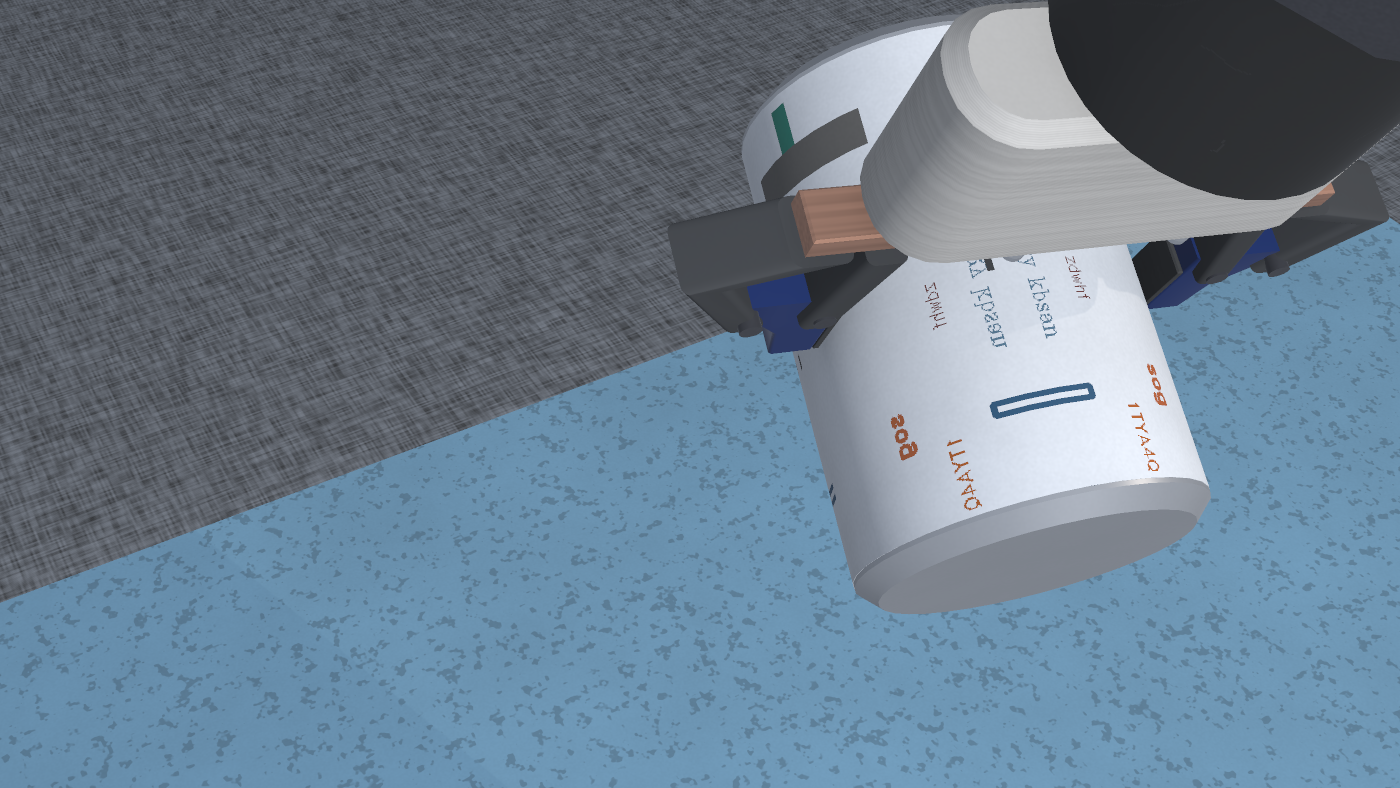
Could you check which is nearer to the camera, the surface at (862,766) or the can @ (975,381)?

The can @ (975,381).

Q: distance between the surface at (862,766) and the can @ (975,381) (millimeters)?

153 mm.

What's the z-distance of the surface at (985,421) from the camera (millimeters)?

309 mm.

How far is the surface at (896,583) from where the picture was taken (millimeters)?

323 mm.

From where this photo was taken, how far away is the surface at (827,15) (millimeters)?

2300 mm.

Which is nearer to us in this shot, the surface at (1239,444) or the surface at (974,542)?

The surface at (974,542).

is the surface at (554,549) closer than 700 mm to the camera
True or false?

True.

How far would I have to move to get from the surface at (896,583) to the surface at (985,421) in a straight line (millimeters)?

38 mm.

